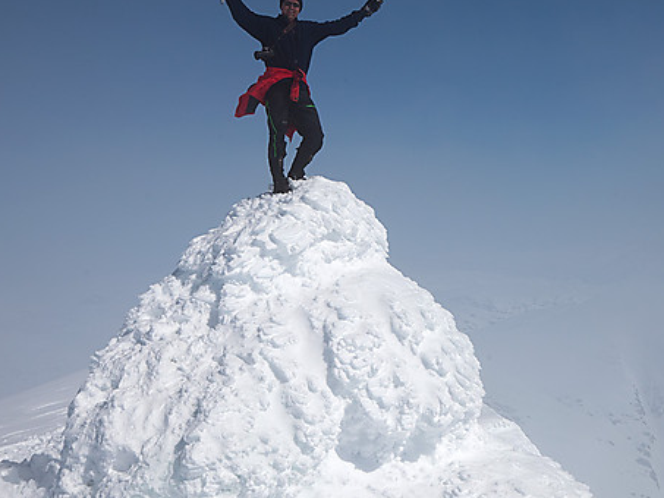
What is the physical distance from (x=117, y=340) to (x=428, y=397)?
353 cm

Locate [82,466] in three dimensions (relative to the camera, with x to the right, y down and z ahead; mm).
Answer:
(-2258, 1999, 5212)

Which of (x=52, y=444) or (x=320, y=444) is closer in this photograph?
(x=320, y=444)

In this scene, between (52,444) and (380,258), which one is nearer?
(380,258)

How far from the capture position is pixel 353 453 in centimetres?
523

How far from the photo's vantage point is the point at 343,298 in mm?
5621

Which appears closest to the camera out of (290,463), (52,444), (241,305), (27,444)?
(290,463)

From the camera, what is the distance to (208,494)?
464 centimetres

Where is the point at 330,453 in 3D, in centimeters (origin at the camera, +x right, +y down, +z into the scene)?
(0, 193, 516)

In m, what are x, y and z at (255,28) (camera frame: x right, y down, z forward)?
(-0.78, -2.33, 6.05)

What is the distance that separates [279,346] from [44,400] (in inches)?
670

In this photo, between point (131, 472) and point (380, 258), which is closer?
point (131, 472)

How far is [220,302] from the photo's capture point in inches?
227

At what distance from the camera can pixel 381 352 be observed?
530 cm

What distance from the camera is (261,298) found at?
227 inches

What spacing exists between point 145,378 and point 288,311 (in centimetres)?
149

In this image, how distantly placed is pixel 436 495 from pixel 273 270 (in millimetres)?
2717

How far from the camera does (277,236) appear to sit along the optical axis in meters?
5.77

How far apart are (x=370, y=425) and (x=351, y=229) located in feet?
7.11

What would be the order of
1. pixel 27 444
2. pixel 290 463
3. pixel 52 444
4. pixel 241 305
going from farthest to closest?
1. pixel 27 444
2. pixel 52 444
3. pixel 241 305
4. pixel 290 463

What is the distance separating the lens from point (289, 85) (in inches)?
239

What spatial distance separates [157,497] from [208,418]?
79 centimetres

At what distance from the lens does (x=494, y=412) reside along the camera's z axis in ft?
22.2
